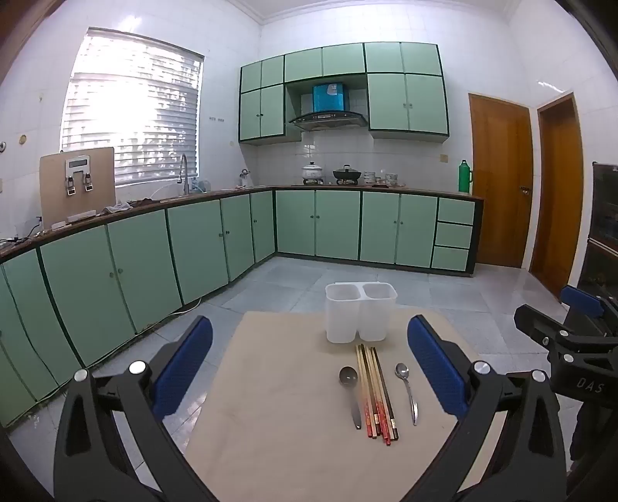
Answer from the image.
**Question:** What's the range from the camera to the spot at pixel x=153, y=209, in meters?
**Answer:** 1.176 meters

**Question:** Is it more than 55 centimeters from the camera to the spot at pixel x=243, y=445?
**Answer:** No

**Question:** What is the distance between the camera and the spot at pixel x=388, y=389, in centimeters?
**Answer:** 36.9 centimeters

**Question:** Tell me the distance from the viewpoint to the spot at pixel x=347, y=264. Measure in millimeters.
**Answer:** 2428 millimeters

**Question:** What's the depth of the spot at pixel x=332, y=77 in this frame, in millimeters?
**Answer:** 1987 millimeters

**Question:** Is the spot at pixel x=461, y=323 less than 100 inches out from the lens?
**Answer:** Yes

